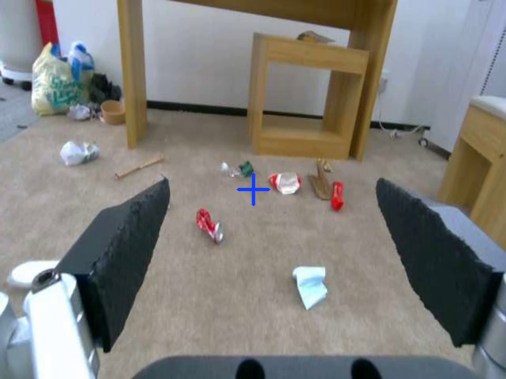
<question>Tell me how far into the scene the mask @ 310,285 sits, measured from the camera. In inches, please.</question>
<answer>27.9</answer>
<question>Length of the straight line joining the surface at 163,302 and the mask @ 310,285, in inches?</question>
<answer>15.6</answer>
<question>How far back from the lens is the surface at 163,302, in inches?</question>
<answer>25.4</answer>
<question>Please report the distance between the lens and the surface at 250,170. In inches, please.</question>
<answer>47.9</answer>
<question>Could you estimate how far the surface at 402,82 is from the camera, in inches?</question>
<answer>83.3</answer>
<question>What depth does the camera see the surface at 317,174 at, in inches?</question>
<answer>52.2</answer>
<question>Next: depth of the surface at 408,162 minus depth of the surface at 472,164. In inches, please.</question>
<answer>18.4</answer>
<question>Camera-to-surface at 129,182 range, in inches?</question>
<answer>41.4</answer>
